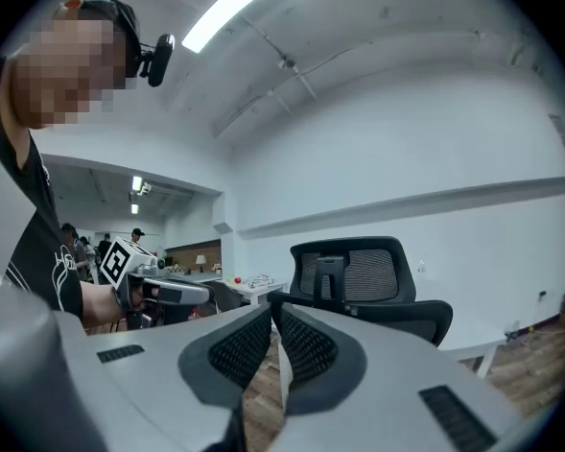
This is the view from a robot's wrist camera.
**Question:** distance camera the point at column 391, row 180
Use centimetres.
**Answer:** Roughly 104.7 cm.

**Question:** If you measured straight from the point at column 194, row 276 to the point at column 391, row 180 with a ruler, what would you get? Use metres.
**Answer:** That's roughly 3.097 m.

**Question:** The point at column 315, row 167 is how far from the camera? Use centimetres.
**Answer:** Approximately 148.1 cm.

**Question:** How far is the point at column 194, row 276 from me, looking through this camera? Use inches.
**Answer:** Roughly 89.7 in.

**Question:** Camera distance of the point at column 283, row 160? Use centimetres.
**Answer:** Looks like 173.3 cm.

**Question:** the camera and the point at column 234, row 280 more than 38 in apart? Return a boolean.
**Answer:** true

